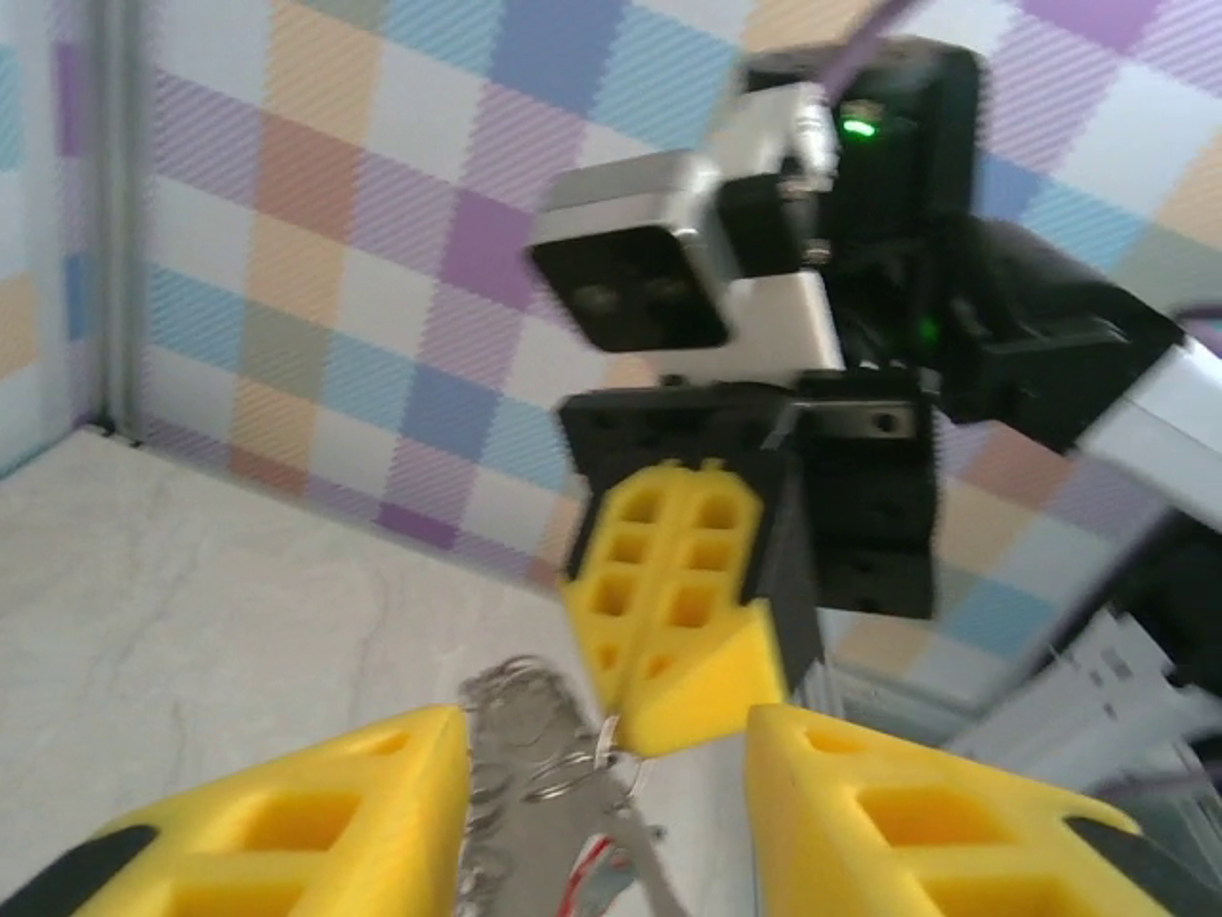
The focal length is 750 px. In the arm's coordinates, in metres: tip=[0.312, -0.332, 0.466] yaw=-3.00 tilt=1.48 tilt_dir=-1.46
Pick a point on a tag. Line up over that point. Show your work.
Tag: pixel (592, 879)
Spot straight below the gripper: below the picture
Offset right in the picture: about 0.029 m
Offset up in the picture: about 0.037 m
Picture right, in the arm's axes = (cos(yaw), sin(yaw)) = (cos(-3.00), sin(-3.00)) = (-0.990, -0.141)
Picture up, in the arm's axes = (-sin(yaw), cos(yaw)) = (0.141, -0.990)
Move = offset right * picture right + offset up * picture up = 0.029 * (-0.990, -0.141) + 0.037 * (0.141, -0.990) = (-0.023, -0.041) m
Target = tip + move = (0.312, -0.332) + (-0.023, -0.041) = (0.289, -0.373) m
Distance to move = sqrt((-0.023)^2 + (-0.041)^2) = 0.047 m
Lined up to begin with (within 0.02 m)? 0.047 >= 0.02, so no
